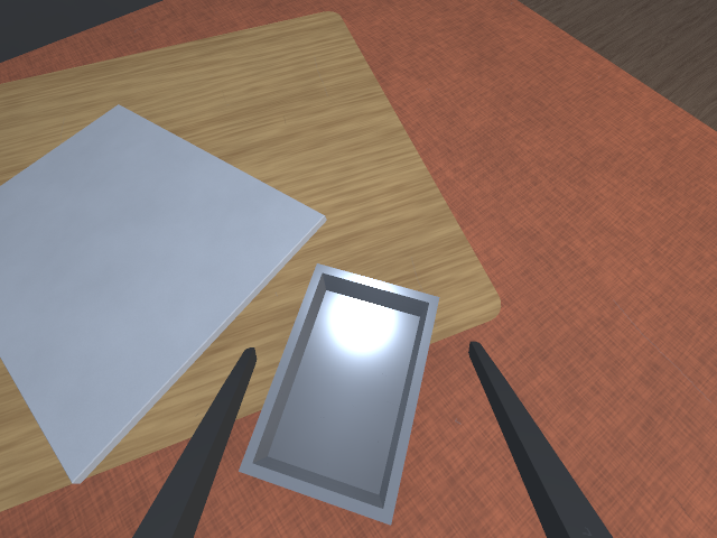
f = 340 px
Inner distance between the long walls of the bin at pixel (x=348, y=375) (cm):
6.9
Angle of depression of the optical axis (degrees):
67
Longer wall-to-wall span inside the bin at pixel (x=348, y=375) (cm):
10.9
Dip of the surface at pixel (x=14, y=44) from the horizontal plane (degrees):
90
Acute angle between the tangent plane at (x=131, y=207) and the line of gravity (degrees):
77
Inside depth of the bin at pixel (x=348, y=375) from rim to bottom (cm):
3.2
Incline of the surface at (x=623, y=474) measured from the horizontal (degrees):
0
